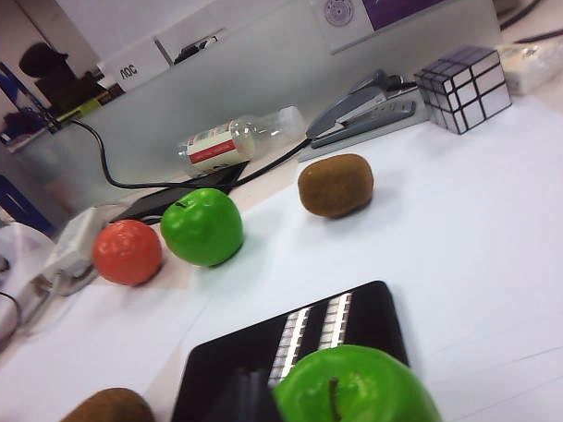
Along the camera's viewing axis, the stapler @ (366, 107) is 49.3cm out.
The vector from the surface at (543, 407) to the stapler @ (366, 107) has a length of 37.2cm.
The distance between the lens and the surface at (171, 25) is 77.5cm.
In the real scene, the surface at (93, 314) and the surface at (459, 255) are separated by 42.1cm, point to point.
